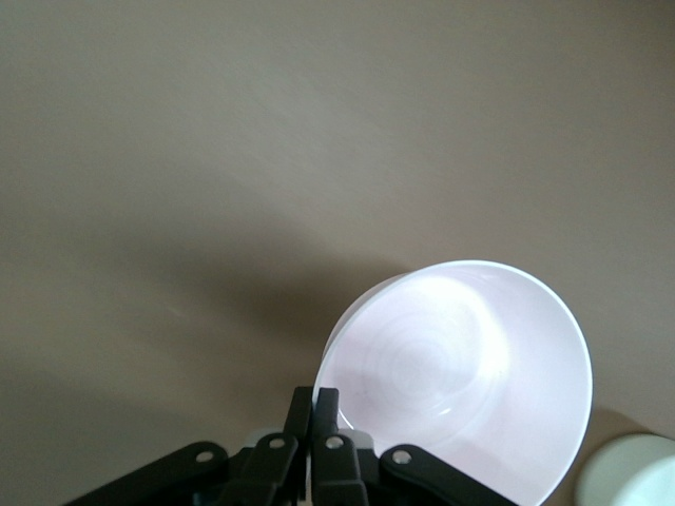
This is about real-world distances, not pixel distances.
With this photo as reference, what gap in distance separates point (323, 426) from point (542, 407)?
0.109 metres

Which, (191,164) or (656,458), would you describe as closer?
(191,164)

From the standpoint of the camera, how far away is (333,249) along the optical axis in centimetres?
26.3

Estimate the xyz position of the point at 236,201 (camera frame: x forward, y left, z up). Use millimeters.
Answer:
(253, 64, 34)

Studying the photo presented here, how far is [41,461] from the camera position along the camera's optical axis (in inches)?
10.48

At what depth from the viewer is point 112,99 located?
24.1 cm

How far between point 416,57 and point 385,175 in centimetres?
7.3

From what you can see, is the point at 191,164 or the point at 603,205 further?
the point at 603,205

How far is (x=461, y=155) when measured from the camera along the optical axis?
0.854 feet

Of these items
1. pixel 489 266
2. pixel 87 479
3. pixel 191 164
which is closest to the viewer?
pixel 489 266

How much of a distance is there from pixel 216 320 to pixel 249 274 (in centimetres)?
3.7

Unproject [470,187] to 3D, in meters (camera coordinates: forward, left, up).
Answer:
(0.265, -0.084, 0.046)

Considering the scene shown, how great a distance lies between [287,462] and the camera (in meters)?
0.109

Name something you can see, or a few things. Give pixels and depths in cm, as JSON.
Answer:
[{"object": "white bowl", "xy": [635, 477], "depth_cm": 27.4}, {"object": "pink bowl", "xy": [464, 370], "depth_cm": 20.8}]

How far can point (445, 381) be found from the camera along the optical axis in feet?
0.684

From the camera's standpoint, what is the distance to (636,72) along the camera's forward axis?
0.261 m

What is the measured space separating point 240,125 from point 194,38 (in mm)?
55

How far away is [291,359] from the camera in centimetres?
27.3
